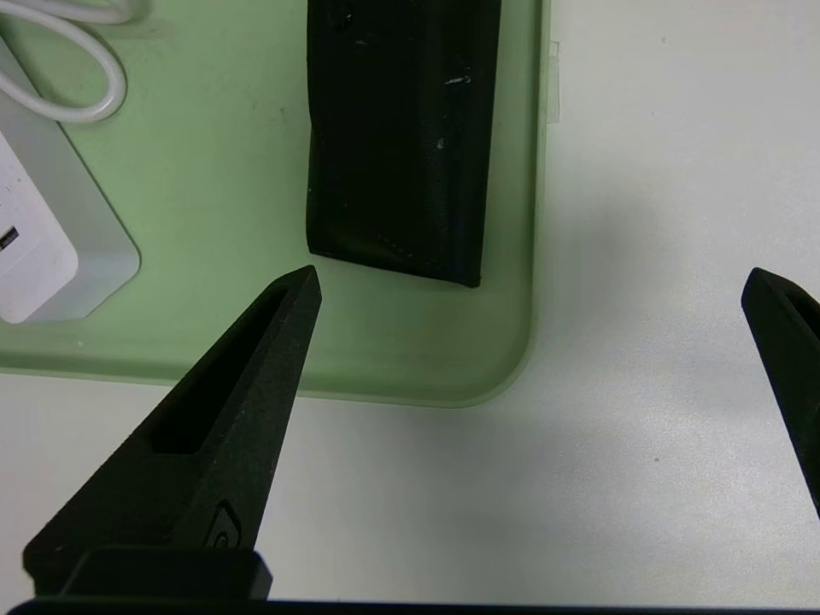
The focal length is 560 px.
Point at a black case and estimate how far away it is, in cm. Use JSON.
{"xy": [399, 52], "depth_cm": 17.9}
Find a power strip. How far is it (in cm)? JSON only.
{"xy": [20, 206], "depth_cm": 21.6}
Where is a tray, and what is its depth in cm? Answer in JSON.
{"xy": [194, 159], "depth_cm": 23.7}
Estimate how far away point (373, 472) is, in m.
0.237
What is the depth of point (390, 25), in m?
0.179
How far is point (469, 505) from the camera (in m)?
0.230
